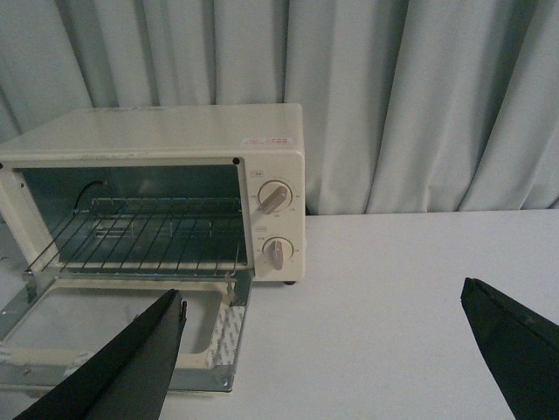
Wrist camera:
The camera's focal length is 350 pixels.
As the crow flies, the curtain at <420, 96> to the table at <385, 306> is 30.3 cm.
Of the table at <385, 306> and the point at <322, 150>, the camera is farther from the point at <322, 150>.
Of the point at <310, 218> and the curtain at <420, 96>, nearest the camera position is the curtain at <420, 96>.
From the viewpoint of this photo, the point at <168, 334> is 8.9 cm away.
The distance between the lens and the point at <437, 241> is 56.5 cm.
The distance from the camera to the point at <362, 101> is 52.7 cm.
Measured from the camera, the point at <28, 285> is 47.6 cm away.
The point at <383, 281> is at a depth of 48.8 cm.
